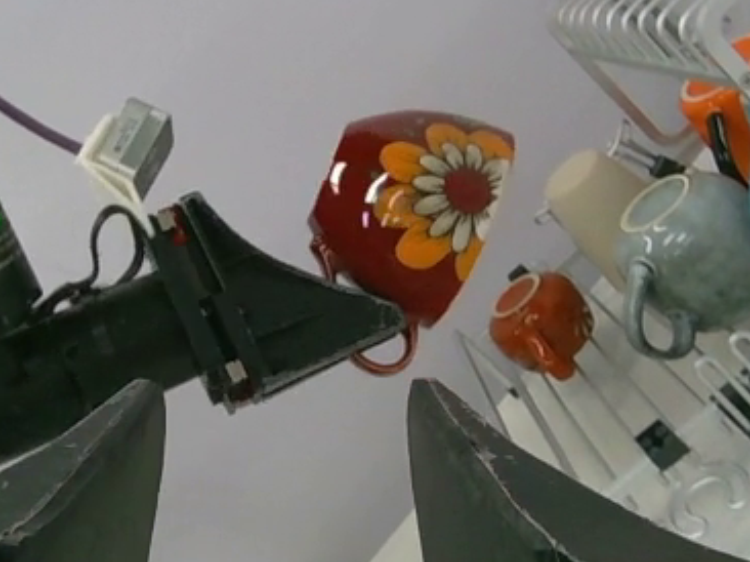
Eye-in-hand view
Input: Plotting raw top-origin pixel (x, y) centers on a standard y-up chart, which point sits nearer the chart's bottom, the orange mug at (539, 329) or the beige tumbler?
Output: the beige tumbler
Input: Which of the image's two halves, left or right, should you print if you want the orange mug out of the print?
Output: left
